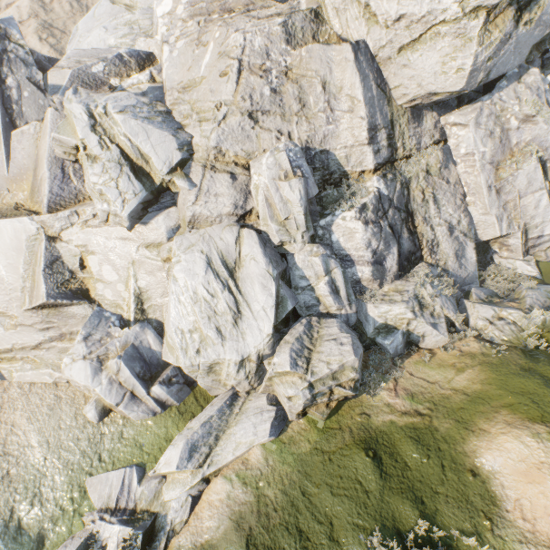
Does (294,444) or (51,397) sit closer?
(294,444)

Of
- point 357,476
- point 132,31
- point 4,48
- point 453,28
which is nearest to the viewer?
point 357,476

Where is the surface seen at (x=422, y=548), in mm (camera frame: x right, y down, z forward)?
(3850, 7154, 7455)

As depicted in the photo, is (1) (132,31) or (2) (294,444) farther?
(1) (132,31)

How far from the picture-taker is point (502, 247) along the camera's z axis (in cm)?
1474

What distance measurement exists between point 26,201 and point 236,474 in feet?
48.1

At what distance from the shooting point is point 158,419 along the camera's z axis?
38.6 ft

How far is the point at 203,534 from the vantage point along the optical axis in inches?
348

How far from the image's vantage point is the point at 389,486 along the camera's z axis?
28.2ft

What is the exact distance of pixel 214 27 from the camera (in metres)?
13.3

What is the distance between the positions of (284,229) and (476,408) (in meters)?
9.37

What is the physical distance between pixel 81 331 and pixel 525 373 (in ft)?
55.8

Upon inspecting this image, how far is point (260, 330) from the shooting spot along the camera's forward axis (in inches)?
436

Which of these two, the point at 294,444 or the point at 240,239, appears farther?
the point at 240,239

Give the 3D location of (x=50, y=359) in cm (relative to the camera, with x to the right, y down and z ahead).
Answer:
(-988, 374, 1281)

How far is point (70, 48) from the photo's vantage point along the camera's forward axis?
19913 mm

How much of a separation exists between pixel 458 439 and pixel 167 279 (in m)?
12.3

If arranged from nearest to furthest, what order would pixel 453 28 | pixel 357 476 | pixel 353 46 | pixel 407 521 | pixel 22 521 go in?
pixel 407 521
pixel 357 476
pixel 22 521
pixel 453 28
pixel 353 46

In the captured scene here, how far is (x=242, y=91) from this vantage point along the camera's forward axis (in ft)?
41.8

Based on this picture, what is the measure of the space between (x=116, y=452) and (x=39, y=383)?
4984 millimetres

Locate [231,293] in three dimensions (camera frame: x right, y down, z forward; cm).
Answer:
(-170, 75, 1147)

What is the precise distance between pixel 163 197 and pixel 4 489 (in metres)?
12.5

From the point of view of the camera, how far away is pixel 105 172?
12225 mm
